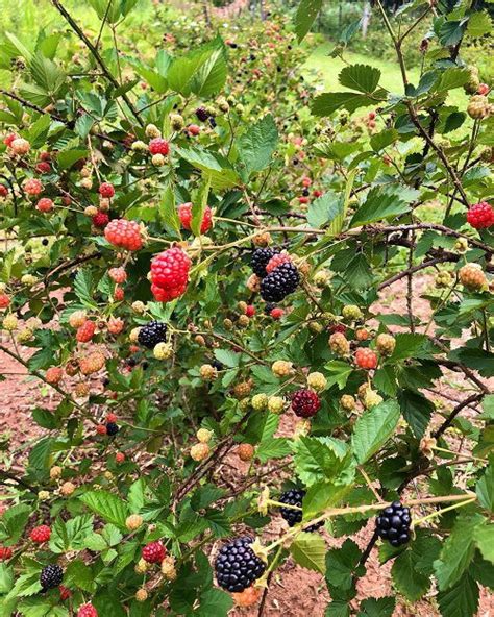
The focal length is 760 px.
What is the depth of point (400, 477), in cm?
42.9
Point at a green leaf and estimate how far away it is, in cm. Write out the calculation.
Position in the image: (457, 550)
Edge pixels: (441, 590), (474, 514)
Span in the image = sqrt((474 - 441)**2 + (590 - 514)**2) = 83 px
Physical span ~ 3.2 cm
Distance from the camera = focal length * physical span / span in the image = 760 * 3.2 / 83 = 29.3 cm
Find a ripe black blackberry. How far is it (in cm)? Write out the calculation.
Position in the image: (238, 565)
Edge pixels: (229, 591), (248, 536)
Span in the image = sqrt((248 - 229)**2 + (591 - 536)**2) = 58 px
Physical span ~ 2.6 cm
Distance from the camera = focal length * physical span / span in the image = 760 * 2.6 / 58 = 34.1 cm
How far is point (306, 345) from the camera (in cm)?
45.5
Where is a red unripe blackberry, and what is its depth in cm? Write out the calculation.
Position in the image: (170, 274)
Edge pixels: (163, 301), (176, 246)
Span in the image = sqrt((176 - 163)**2 + (301 - 246)**2) = 57 px
Physical span ~ 2.6 cm
Distance from the camera = focal length * physical span / span in the image = 760 * 2.6 / 57 = 34.7 cm
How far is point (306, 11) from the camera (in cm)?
43.9
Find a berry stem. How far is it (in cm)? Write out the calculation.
Position in the image: (442, 512)
Edge pixels: (412, 524), (475, 498)
Span in the image = sqrt((475 - 412)**2 + (524 - 498)**2) = 68 px
Physical span ~ 2.8 cm
Distance from the camera = focal length * physical span / span in the image = 760 * 2.8 / 68 = 31.3 cm
